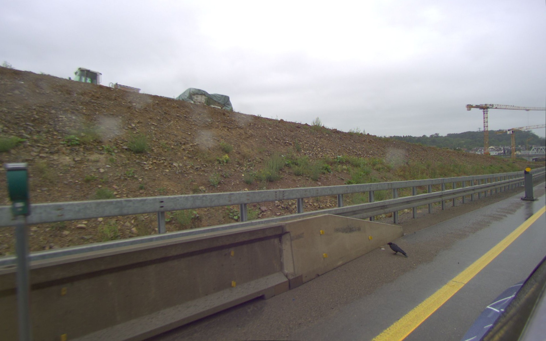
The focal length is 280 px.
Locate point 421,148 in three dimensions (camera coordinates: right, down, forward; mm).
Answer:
(16822, -1971, 31139)

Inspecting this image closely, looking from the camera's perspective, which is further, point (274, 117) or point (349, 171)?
point (274, 117)

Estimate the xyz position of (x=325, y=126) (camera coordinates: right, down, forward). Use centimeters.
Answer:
(454, -320, 2292)

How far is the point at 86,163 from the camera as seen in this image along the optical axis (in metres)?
7.72

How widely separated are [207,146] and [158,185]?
13.2 ft

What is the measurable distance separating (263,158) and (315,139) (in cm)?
631

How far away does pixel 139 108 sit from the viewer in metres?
11.8

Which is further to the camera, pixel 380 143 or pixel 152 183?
pixel 380 143

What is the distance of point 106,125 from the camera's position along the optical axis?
9.88 meters

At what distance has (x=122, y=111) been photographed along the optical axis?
1119 centimetres

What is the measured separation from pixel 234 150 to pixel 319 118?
10.2m

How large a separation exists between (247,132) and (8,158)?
973cm

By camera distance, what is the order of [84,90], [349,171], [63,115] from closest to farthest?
[63,115] → [84,90] → [349,171]

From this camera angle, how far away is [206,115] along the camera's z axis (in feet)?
47.9

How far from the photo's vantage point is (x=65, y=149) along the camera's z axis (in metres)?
7.88

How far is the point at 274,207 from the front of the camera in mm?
9150

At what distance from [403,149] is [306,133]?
552 inches

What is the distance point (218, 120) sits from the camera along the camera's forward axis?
48.2ft

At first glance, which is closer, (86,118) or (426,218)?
(426,218)

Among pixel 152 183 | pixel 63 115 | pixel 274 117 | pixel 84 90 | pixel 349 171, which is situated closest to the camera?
pixel 152 183

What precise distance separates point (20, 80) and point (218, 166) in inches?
298

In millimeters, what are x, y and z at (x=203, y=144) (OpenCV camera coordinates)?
(-2771, -939, 11908)

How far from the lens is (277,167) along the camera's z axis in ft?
40.8
